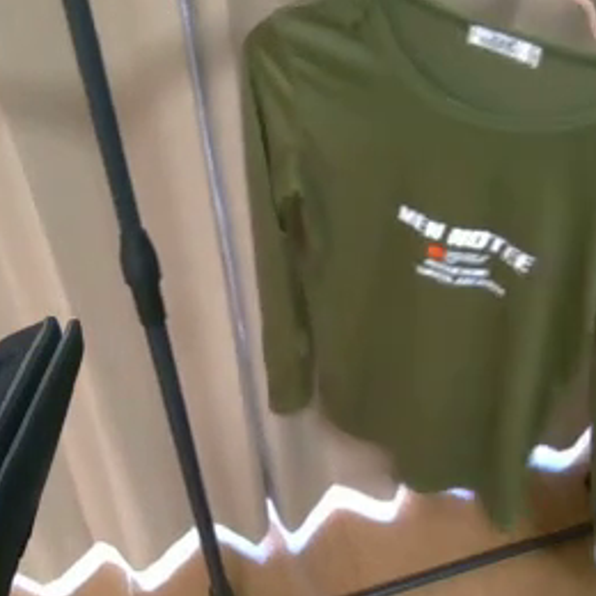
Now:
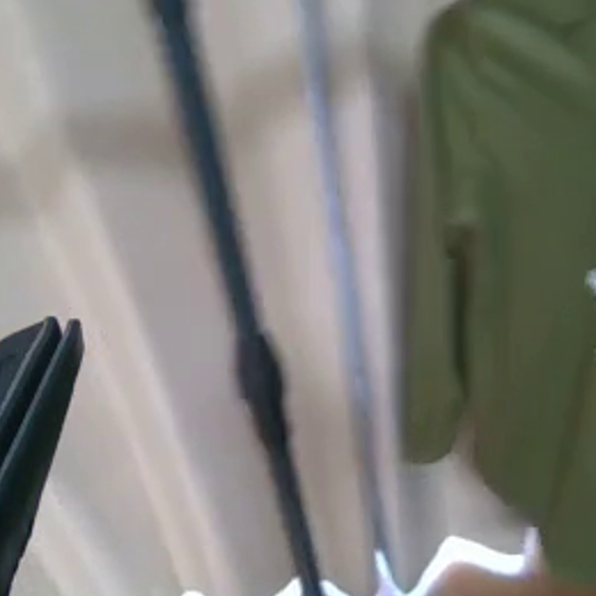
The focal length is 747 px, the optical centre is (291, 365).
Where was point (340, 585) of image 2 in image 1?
[232, 528]
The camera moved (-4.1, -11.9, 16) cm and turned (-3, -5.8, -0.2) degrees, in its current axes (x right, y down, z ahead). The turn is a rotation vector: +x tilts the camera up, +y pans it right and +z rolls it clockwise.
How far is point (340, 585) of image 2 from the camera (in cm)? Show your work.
Same point in image 1: (232, 528)
Lens distortion: small
Corrected for the turn = (232, 528) rotated by (3, 5.8, 0.2) degrees = (307, 487)
Parallax in y = 487 - 585 = -98 px
Pixels from centre = 487 - 365 = 122 px
Depth = (focal length * move down - pixels from centre * move ahead) / parallax = (747 * (-11.9) - 122 * 16) / (-98) = (-8889.3 - 1952) / (-98) = -10841.3 / (-98) = 110.6 cm
